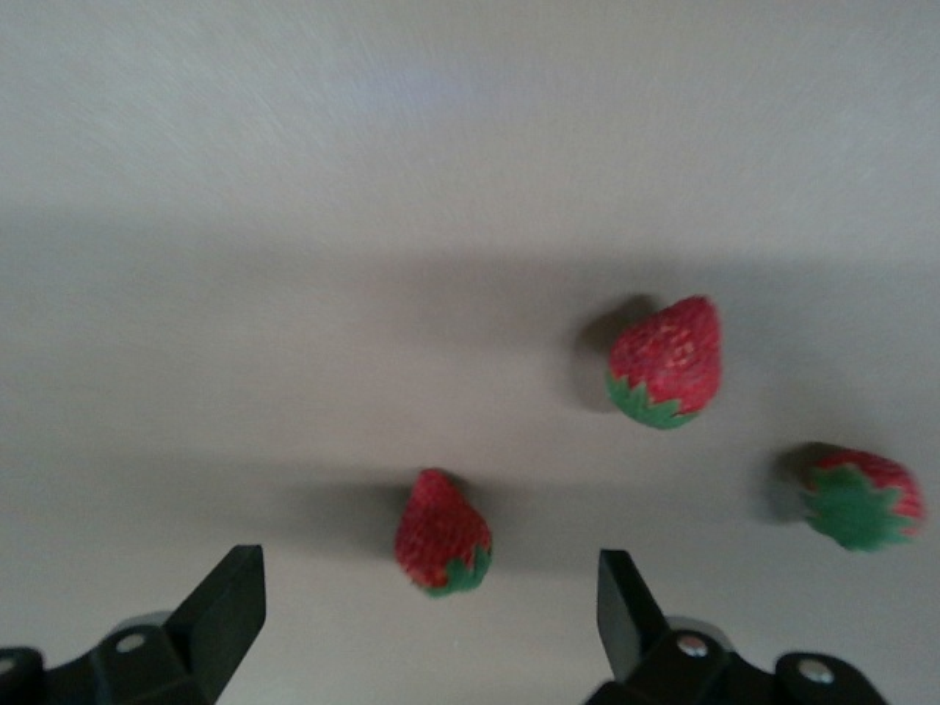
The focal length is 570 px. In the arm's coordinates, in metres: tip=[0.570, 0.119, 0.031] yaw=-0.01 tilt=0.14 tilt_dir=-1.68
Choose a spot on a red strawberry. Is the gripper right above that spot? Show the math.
Red strawberry: at (442, 539)
Going straight down, the gripper lands at: (439, 531)
Error right in the image ~ 0.001 m
Error up in the image ~ -0.002 m
Image right, in the arm's axes = (cos(yaw), sin(yaw)) = (cos(-0.01), sin(-0.01)) = (1.000, -0.010)
Image up, in the arm's axes = (-sin(yaw), cos(yaw)) = (0.010, 1.000)
Move = error right * image right + error up * image up = 0.001 * (1.000, -0.010) + (-0.002) * (0.010, 1.000) = (0.001, -0.002) m
Goal = tip + move = (0.570, 0.119) + (0.001, -0.002) = (0.571, 0.117) m
Length of the move = sqrt(0.001**2 + (-0.002)**2) = 0.002 m
Lined up (within 0.02 m)? 0.002 < 0.02, so yes
